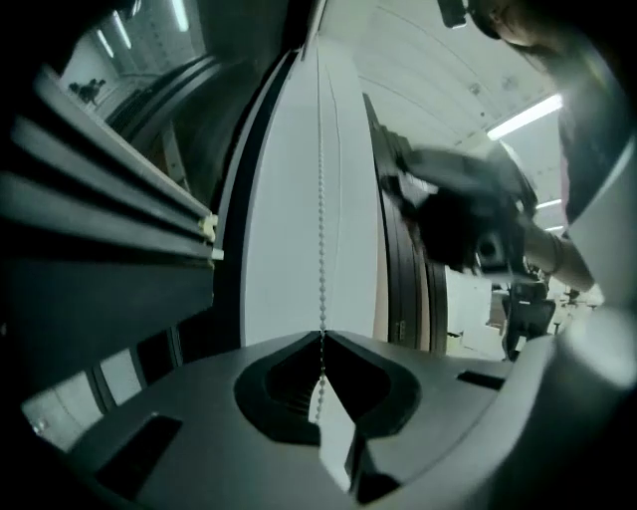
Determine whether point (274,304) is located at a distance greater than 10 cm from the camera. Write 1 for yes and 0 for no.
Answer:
1
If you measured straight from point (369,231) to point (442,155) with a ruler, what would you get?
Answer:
21.6 cm
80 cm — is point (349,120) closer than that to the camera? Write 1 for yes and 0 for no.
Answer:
1
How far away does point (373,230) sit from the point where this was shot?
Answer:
29.9 cm
